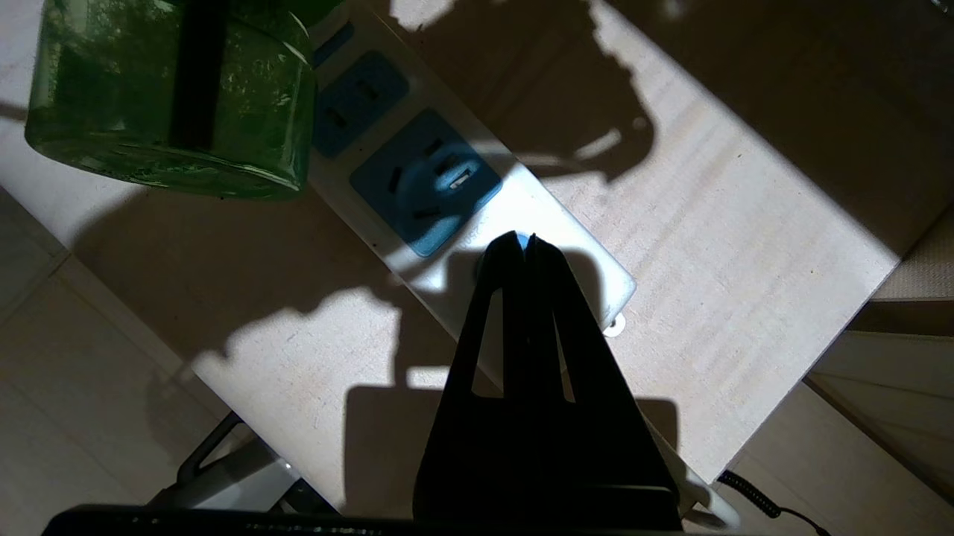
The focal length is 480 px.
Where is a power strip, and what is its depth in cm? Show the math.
Location: (419, 177)
Edges: (381, 259), (501, 143)
Span in the image = √((501 − 381)² + (259 − 143)²) = 167 px
Physical span ≈ 4.9 cm
Distance from the camera = focal length × physical span / span in the image = 480 × 4.9 / 167 = 14.1 cm
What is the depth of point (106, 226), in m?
0.183
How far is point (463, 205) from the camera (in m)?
0.137
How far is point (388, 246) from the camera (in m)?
0.141
